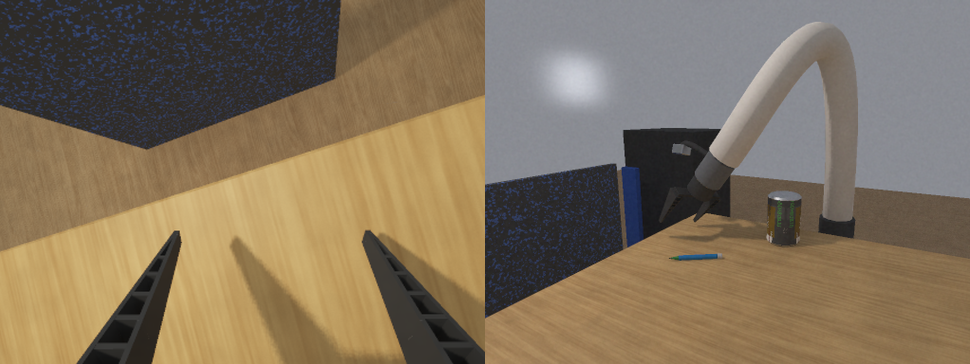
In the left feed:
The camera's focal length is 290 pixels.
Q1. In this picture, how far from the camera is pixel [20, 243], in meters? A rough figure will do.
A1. around 1.28 meters

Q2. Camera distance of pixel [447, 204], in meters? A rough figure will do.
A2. around 0.16 meters

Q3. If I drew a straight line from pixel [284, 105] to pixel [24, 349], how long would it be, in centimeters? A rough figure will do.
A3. around 91 centimeters

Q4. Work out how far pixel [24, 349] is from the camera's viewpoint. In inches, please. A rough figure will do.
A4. around 9 inches

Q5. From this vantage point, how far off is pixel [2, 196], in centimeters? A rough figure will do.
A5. around 133 centimeters

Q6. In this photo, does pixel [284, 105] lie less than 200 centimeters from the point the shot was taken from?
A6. yes

